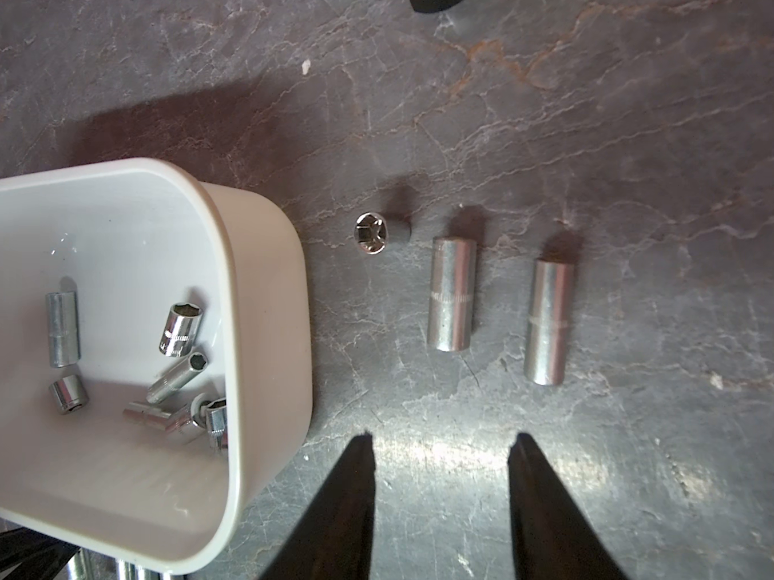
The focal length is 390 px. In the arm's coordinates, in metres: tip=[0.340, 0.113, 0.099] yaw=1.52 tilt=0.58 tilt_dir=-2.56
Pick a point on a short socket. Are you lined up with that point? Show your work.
Short socket: pixel (185, 314)
Where the gripper would land: (506, 358)
Error right in the image ≈ -0.192 m
Error up in the image ≈ 0.007 m
Image right, in the arm's axes = (cos(yaw), sin(yaw)) = (cos(1.52), sin(1.52)) = (0.051, 0.999)
Image up, in the arm's axes = (-sin(yaw), cos(yaw)) = (-0.999, 0.051)
Move = error right · image right + error up · image up = -0.192 · (0.051, 0.999) + 0.007 · (-0.999, 0.051) = (-0.017, -0.191) m
Goal = tip + move = (0.340, 0.113) + (-0.017, -0.191) = (0.323, -0.078) m
Length of the move = √((-0.017)² + (-0.191)²) = 0.192 m
Lined up (within 0.02 m)? 0.192 ≥ 0.02, so no
